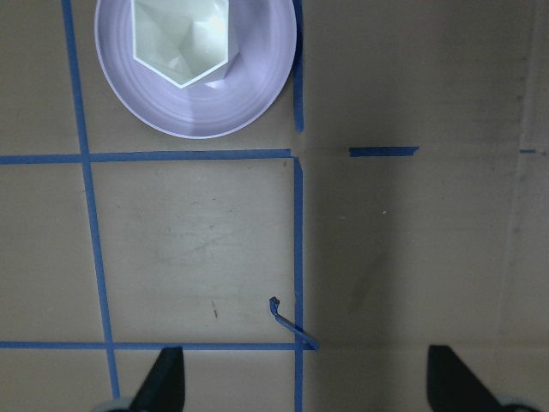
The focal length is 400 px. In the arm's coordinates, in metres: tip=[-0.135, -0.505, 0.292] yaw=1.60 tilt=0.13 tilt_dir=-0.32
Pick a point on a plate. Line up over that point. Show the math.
Plate: pixel (216, 109)
Going straight down, the gripper lands at: (299, 197)
Error right in the image: about -0.089 m
Error up in the image: about 0.098 m
Image right, in the arm's axes = (cos(yaw), sin(yaw)) = (cos(1.60), sin(1.60)) = (-0.029, 1.000)
Image up, in the arm's axes = (-sin(yaw), cos(yaw)) = (-1.000, -0.029)
Move = error right * image right + error up * image up = -0.089 * (-0.029, 1.000) + 0.098 * (-1.000, -0.029) = (-0.095, -0.092) m
Goal = tip + move = (-0.135, -0.505) + (-0.095, -0.092) = (-0.230, -0.597) m
Length of the move = sqrt((-0.095)^2 + (-0.092)^2) = 0.132 m
Already lined up (within 0.02 m)? 0.132 >= 0.02, so no
